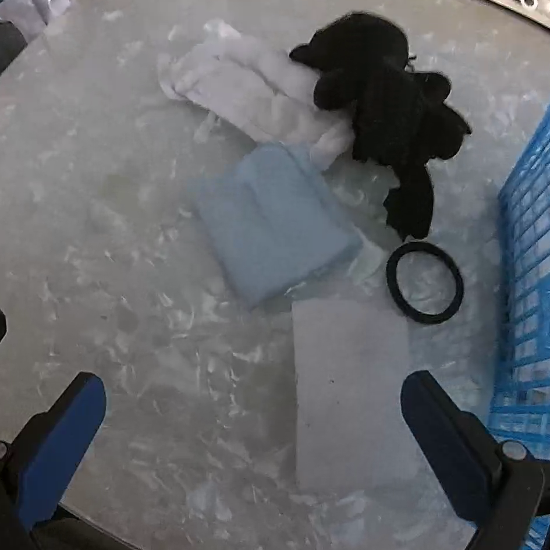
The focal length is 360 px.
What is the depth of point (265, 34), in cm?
26.0
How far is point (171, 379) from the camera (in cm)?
17.8
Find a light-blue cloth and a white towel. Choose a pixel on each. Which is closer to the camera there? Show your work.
Light-blue cloth: at (273, 218), depth ~ 18.9 cm
White towel: at (247, 81), depth ~ 21.2 cm
Compare the depths: 18.9 < 21.2
Closer: light-blue cloth
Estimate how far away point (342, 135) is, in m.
0.195
